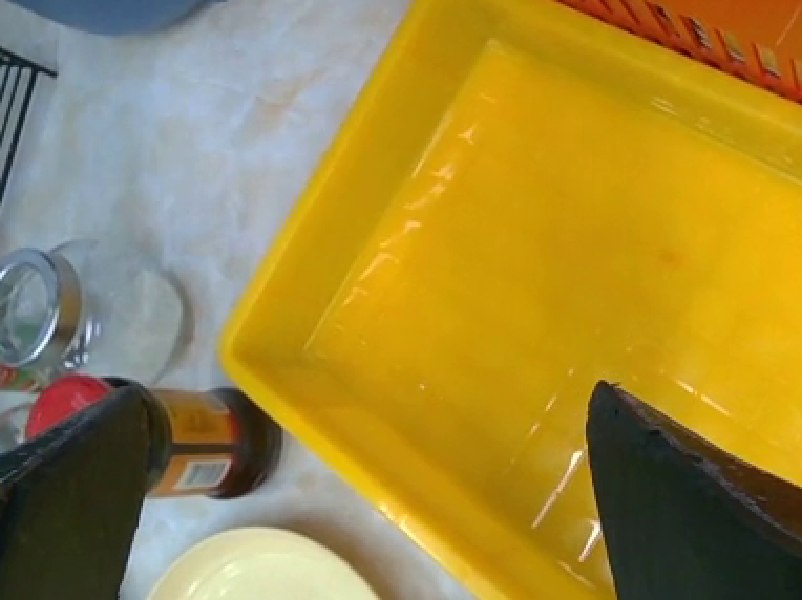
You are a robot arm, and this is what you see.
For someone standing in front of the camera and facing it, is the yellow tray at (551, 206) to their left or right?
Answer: Left
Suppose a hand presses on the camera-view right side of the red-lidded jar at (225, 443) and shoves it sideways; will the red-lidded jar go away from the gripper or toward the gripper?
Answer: Away from the gripper
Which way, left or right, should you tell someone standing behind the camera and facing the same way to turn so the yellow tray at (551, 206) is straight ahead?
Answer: Right
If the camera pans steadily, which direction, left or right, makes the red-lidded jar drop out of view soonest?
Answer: Right
